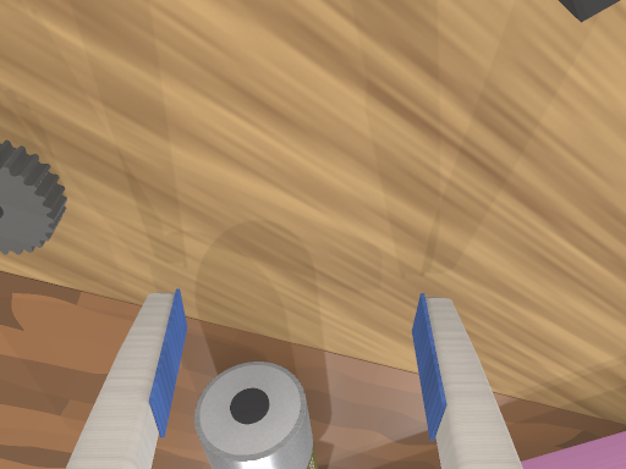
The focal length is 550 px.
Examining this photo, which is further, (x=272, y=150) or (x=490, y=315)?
(x=490, y=315)

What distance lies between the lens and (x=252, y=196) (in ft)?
0.435

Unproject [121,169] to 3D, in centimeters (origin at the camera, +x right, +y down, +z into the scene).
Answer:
(-4.4, -1.5, 12.8)

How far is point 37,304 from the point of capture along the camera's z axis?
0.158 meters

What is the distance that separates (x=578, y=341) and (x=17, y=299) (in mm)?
165

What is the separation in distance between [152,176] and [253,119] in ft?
0.095

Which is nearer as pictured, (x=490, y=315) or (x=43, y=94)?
(x=43, y=94)

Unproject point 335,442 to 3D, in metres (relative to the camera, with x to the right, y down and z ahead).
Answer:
(0.008, 0.078, 0.206)

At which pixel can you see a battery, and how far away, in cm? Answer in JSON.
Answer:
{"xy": [256, 419], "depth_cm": 15.7}

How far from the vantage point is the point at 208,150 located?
0.409 ft

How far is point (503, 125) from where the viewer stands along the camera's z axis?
120mm

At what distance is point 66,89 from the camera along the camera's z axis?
0.115 metres

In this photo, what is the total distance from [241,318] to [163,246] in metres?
0.033

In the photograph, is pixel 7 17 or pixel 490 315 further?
pixel 490 315

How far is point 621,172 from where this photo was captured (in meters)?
0.127

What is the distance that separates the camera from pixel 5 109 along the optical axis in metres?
0.118

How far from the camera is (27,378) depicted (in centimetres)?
18.1

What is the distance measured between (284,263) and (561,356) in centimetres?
9.4
